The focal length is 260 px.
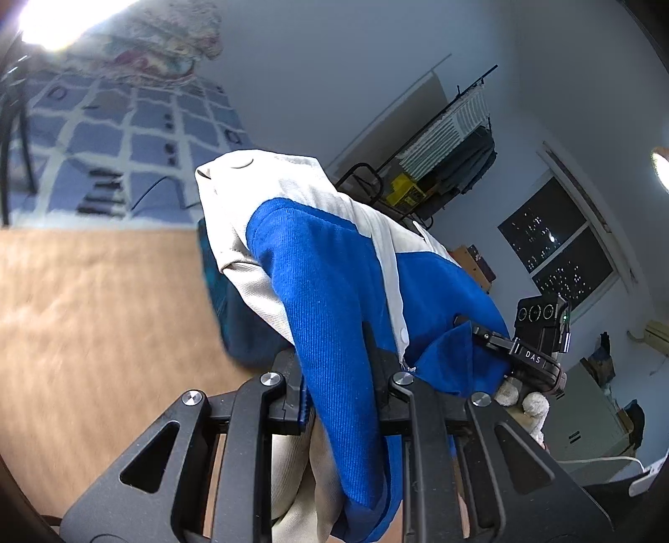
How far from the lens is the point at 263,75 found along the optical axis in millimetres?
1118

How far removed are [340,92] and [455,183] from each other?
1.311m

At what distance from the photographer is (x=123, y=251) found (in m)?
0.233

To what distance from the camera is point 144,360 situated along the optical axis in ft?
0.618

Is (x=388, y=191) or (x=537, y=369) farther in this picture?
(x=388, y=191)

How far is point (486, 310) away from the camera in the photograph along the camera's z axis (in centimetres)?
29.4

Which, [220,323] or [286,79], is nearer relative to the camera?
[220,323]

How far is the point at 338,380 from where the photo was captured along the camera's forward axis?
0.252 ft

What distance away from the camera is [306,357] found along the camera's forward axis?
8.3cm

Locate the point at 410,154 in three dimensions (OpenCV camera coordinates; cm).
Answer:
(57.7, -87.0, 182.1)

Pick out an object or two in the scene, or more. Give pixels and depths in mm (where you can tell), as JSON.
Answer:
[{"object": "black metal rack", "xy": [382, 182], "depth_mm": 1830}, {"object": "wooden floor", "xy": [105, 313]}, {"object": "blue checked cover", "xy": [117, 138]}, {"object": "dark window", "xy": [560, 251]}]

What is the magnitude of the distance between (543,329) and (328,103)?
5.974ft

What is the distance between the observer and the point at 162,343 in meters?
0.216

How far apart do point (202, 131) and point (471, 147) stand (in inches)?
88.94

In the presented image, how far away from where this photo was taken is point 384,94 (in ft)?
5.551

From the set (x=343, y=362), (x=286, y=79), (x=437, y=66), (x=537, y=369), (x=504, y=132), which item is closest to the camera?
(x=343, y=362)

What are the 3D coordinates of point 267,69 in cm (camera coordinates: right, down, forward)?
(-38.3, -109.7, 109.4)

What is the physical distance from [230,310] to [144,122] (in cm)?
54.2
